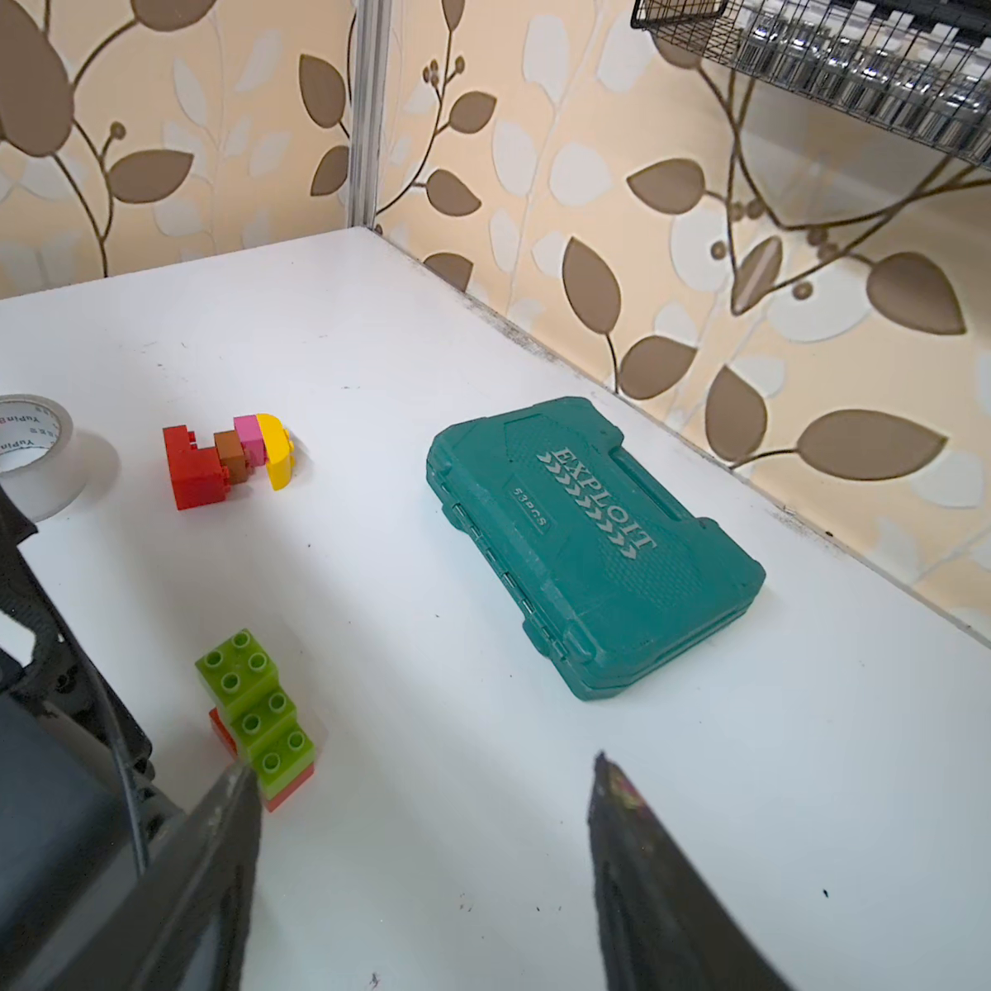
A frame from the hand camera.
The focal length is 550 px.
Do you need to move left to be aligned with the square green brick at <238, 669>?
yep
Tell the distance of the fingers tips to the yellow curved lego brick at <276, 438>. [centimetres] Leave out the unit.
42.8
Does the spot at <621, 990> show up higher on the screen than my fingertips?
nope
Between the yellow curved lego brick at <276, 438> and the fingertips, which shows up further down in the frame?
the fingertips
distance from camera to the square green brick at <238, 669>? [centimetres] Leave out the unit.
31.7
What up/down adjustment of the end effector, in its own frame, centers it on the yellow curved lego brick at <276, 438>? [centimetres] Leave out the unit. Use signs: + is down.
9.7
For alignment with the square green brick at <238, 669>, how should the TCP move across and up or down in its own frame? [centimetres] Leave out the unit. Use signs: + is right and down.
-10.9, 14.1
